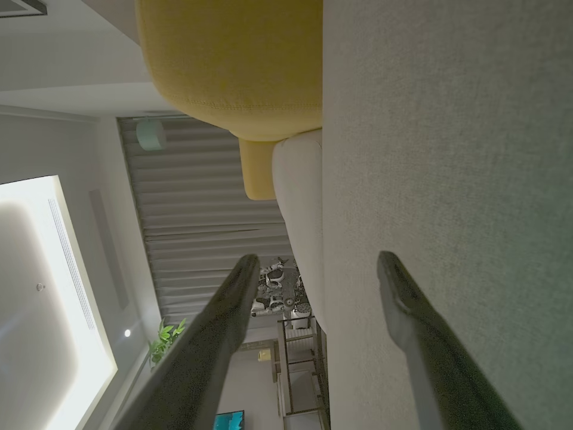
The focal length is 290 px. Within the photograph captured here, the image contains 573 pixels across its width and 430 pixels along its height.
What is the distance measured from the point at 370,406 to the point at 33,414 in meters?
3.480

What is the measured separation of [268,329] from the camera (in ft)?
13.705

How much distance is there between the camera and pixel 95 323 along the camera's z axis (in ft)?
10.710

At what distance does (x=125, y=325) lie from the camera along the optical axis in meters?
3.896

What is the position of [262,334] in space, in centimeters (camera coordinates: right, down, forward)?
(-33.4, 168.7, 409.4)

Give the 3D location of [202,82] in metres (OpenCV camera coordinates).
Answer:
(-0.146, -0.232, 0.550)

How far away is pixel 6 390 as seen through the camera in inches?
89.11

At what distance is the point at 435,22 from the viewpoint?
140 mm

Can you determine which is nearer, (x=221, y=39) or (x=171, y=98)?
(x=221, y=39)

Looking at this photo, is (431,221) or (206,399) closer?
(206,399)

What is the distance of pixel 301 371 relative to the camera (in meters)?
2.993

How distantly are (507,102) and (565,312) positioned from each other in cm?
7.8

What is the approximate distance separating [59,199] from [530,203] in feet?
12.143

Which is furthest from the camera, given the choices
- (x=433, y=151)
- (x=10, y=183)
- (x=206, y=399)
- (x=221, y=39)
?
(x=10, y=183)

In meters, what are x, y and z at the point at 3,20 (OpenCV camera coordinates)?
(-1.339, -0.925, 1.496)

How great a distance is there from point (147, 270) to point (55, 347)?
134.6 centimetres

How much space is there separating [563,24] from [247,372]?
12.564ft

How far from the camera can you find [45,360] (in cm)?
269.3

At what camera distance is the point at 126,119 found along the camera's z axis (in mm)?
3631

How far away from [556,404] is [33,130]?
11.928ft

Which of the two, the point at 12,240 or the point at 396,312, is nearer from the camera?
the point at 396,312

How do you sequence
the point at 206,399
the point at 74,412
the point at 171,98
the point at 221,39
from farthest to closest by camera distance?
the point at 74,412 > the point at 171,98 > the point at 221,39 > the point at 206,399

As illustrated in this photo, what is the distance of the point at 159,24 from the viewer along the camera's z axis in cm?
52.9
